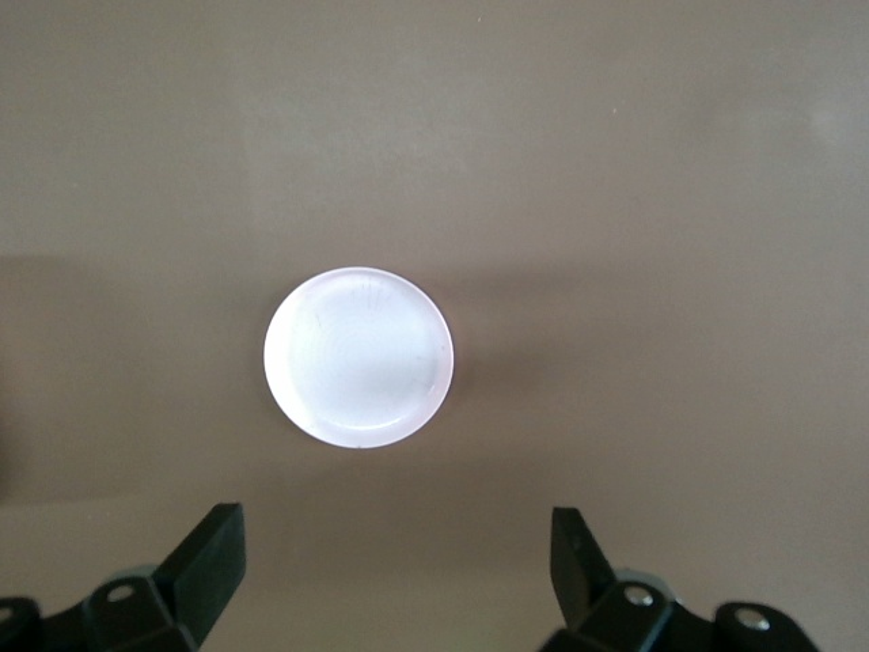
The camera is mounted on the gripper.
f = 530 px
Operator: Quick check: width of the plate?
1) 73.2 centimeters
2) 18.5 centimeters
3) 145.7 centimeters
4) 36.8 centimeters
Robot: 2)
